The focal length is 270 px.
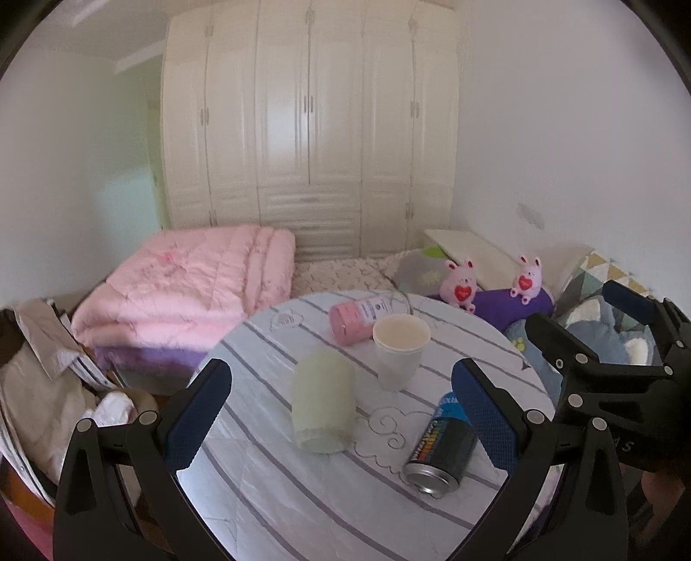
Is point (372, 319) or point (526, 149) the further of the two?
point (526, 149)

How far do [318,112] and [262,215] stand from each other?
0.879m

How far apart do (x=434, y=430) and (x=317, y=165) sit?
1892 millimetres

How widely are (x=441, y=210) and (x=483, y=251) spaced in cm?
72.2

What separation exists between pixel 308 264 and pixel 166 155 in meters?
1.474

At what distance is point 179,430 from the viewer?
62 mm

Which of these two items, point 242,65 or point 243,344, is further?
point 242,65

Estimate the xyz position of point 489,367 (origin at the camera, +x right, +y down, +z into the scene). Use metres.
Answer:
(0.235, 0.132, 0.359)

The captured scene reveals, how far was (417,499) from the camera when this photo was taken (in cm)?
19.9

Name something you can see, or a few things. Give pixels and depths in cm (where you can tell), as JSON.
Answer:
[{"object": "pink-labelled clear jar", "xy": [367, 317]}, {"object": "pink quilt", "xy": [190, 285], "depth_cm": 89.8}, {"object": "blue band", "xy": [451, 408]}, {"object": "white paper cup", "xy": [400, 351], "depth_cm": 29.1}, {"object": "round striped table", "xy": [268, 488], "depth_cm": 21.0}, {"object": "pale green cup", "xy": [322, 404], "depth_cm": 25.6}]

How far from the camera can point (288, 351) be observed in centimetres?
40.4

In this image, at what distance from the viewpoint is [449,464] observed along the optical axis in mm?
187

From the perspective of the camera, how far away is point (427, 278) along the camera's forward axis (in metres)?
1.226

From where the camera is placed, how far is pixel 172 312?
2.561 ft

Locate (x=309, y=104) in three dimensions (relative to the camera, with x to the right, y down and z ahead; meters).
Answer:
(-0.223, -1.283, 1.576)

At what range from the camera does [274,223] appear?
1957mm

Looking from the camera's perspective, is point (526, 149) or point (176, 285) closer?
point (176, 285)

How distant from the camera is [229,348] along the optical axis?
403 millimetres
